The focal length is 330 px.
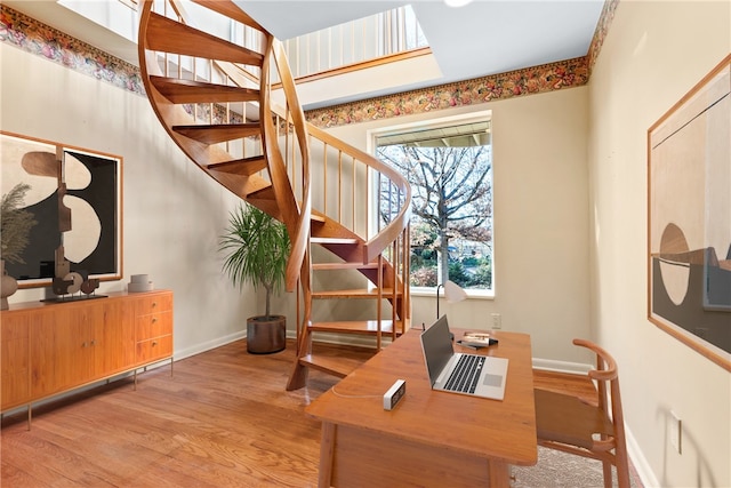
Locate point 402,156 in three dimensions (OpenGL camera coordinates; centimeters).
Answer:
(42, 100, -375)

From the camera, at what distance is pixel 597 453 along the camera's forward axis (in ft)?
3.95

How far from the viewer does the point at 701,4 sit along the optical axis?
44.4 inches

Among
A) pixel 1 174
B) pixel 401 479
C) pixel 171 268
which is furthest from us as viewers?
pixel 171 268

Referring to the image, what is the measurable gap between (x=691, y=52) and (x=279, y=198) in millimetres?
2230

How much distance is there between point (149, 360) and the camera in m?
2.73

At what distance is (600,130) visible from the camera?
2.46 m

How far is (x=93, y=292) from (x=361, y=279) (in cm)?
239

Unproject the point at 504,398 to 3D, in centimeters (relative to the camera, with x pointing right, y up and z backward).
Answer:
(43, -48, -104)

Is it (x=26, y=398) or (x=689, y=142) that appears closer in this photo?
(x=689, y=142)

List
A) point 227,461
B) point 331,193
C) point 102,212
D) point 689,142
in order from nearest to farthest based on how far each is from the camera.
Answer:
point 689,142, point 227,461, point 102,212, point 331,193

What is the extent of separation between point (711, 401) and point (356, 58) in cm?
406

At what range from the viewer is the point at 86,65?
2695 millimetres

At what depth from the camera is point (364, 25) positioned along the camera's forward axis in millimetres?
3793

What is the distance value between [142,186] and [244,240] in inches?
41.2

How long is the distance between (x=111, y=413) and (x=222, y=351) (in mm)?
1338

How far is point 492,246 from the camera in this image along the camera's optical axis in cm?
326

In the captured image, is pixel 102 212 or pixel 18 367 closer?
pixel 18 367

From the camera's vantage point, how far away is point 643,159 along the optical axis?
5.44 feet

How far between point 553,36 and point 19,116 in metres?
3.91

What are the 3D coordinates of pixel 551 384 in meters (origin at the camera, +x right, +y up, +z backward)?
(1.52, -1.15, -2.70)

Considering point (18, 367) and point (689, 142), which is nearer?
point (689, 142)

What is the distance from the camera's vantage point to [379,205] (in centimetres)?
382
